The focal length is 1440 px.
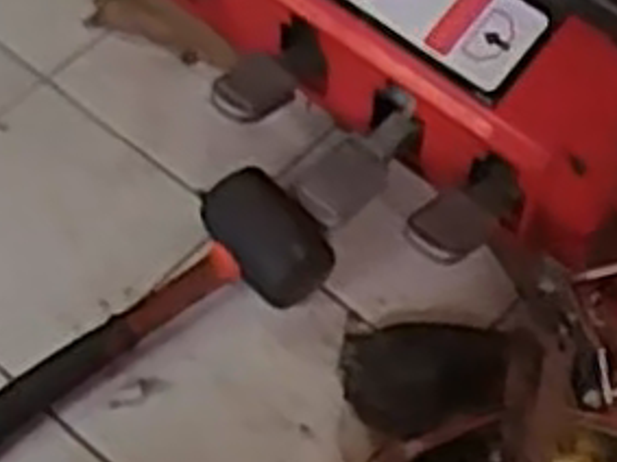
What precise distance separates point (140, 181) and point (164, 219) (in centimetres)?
4.4

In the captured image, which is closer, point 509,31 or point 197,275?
point 509,31

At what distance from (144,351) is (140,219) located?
111 millimetres

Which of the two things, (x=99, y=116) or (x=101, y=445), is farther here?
(x=99, y=116)

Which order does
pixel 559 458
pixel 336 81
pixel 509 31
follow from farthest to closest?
pixel 336 81 > pixel 559 458 > pixel 509 31

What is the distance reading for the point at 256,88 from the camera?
1.016 metres

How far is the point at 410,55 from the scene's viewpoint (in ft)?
2.780

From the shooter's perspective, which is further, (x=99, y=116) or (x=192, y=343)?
(x=99, y=116)

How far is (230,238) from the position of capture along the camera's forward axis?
0.997 metres

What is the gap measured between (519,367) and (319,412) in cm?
13.8

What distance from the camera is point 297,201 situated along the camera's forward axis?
1004mm

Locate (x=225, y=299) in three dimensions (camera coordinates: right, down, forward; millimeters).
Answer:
(-58, 48, 1012)

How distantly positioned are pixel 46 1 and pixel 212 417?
39.2 centimetres

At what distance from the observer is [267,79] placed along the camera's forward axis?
1014 millimetres

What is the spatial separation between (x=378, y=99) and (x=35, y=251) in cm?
26.8

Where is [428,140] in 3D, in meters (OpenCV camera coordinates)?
(0.086, -0.065, 1.030)

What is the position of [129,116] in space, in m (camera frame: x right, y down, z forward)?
(-0.137, -0.088, 1.101)

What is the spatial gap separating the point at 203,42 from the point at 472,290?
0.964ft

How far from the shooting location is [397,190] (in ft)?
3.402

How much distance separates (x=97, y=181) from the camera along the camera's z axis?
107.1cm

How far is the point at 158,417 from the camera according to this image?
3.175ft

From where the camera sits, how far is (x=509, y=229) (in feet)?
3.306

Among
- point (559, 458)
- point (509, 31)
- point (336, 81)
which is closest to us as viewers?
point (509, 31)
